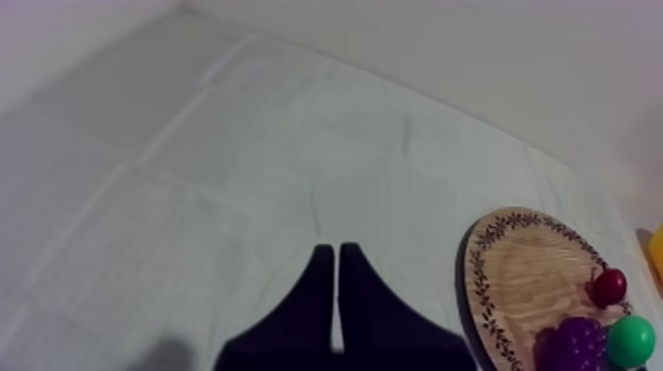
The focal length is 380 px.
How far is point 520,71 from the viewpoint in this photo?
577mm

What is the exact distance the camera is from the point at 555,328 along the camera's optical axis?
1.097ft

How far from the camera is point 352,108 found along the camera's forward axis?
1.807ft

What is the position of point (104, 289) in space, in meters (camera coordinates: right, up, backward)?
(-0.186, -0.083, -0.265)

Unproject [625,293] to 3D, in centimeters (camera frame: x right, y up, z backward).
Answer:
(37.0, -13.2, -36.2)

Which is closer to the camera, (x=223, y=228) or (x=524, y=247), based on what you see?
(x=223, y=228)

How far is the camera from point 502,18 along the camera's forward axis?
53.2cm

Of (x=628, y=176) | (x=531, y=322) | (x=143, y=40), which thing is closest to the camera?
(x=531, y=322)

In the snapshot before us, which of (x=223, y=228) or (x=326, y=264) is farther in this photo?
(x=223, y=228)

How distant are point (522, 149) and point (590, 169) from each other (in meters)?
0.194

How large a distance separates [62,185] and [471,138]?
0.575 metres

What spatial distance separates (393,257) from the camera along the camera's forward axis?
37.3cm

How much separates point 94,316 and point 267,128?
30.1cm

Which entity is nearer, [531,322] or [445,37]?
[531,322]

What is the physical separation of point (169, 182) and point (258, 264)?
13.1 cm

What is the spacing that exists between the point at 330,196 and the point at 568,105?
0.498 meters

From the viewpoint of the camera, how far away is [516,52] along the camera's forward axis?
22.05 inches

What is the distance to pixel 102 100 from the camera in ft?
1.386

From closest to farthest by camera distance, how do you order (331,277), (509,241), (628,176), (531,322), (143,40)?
(331,277), (531,322), (509,241), (143,40), (628,176)

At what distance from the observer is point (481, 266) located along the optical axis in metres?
0.377

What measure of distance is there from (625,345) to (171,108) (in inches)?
23.42

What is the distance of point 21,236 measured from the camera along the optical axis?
26.6 cm

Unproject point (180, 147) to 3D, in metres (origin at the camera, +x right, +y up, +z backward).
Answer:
(-0.169, 0.046, -0.403)
